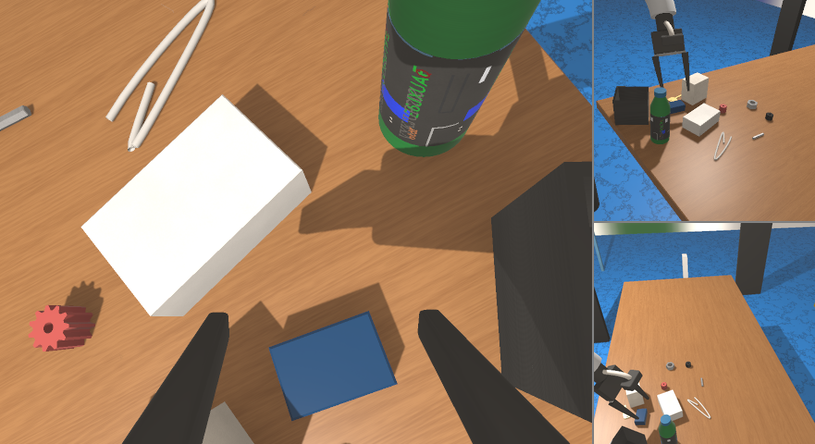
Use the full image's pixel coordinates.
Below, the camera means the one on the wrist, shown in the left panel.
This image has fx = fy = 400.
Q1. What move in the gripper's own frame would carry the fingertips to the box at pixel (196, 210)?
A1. left 59 mm, up 23 mm, forward 67 mm

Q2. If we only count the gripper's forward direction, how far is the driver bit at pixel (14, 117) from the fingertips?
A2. ~158 mm

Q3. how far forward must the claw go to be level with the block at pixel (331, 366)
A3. ~33 mm

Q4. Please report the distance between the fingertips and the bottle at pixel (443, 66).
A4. ~104 mm

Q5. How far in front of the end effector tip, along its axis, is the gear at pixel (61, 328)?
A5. ~63 mm

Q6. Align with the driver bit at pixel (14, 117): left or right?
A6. left

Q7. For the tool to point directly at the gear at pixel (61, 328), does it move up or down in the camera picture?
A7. down

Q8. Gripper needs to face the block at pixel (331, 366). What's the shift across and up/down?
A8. right 7 mm, down 43 mm

